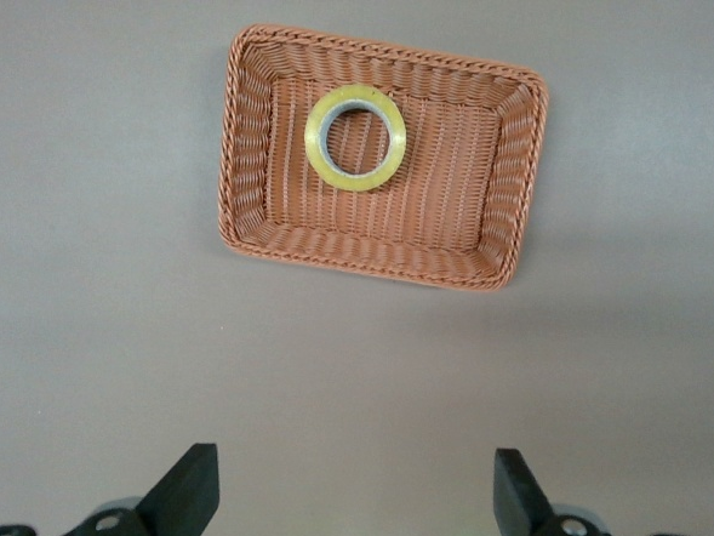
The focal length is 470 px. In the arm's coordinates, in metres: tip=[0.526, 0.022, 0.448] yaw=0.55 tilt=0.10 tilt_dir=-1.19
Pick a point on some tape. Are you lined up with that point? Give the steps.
Tape: pixel (349, 97)
Spot straight below the gripper: (384, 279)
Offset right in the image ≈ -0.031 m
Offset up in the image ≈ 0.207 m
Image right, in the arm's axes = (cos(yaw), sin(yaw)) = (cos(0.55), sin(0.55)) = (0.853, 0.523)
Image up, in the arm's axes = (-sin(yaw), cos(yaw)) = (-0.523, 0.853)
Move = offset right × image right + offset up × image up = -0.031 × (0.853, 0.523) + 0.207 × (-0.523, 0.853) = (-0.135, 0.160) m
New position = tip + move = (0.526, 0.022) + (-0.135, 0.160) = (0.391, 0.182) m
Length of the move = √((-0.135)² + 0.160²) = 0.209 m
Lined up (within 0.02 m)? 0.209 ≥ 0.02, so no
